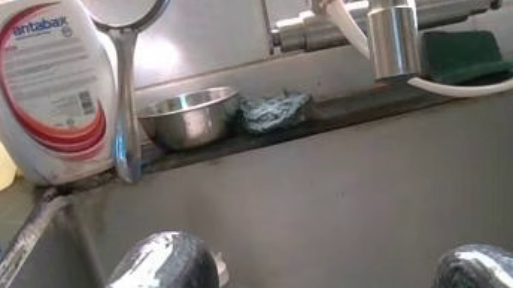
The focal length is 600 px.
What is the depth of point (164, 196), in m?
0.49
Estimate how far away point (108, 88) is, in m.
0.47
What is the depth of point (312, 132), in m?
0.48
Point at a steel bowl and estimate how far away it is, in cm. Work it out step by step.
Pixel: (191, 120)
Edges: (146, 131), (237, 108)
Apparent span = sqrt((237 - 146)^2 + (131 - 108)^2) = 94 px
Real span ≈ 7.5 cm
Distance = focal length * real span / apparent span = 600 * 7.5 / 94 = 47.9 cm
